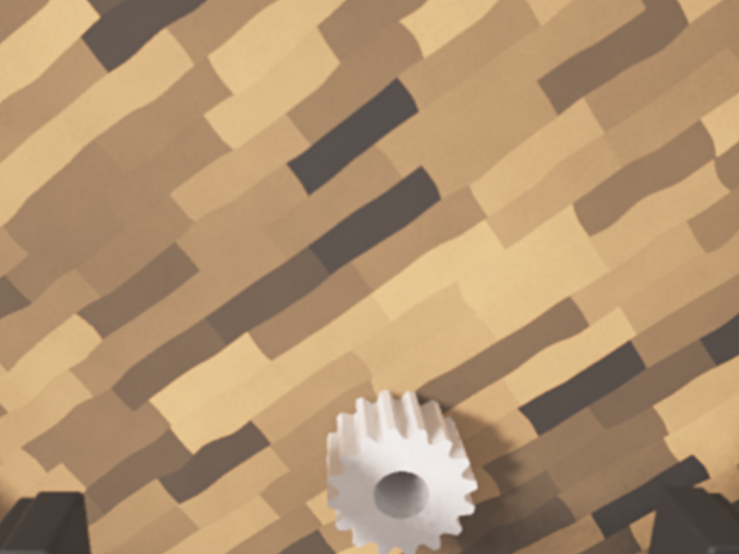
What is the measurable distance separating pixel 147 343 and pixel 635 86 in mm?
134

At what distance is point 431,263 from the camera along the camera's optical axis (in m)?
0.164

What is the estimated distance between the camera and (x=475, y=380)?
174mm

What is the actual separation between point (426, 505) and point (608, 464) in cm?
5.6

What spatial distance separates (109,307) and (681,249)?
0.472 feet

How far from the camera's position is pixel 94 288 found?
0.160 meters

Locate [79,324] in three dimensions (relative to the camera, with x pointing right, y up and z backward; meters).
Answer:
(-0.075, -0.012, -0.162)

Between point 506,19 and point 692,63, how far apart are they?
0.044 metres

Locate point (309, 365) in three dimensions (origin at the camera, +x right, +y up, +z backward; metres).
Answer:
(-0.016, -0.023, -0.170)

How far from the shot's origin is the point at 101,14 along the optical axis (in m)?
0.141

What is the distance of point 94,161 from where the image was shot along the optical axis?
5.92 inches

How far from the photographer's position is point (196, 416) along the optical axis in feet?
0.564

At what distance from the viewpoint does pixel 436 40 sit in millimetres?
148

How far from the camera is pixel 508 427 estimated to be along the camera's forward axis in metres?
0.179
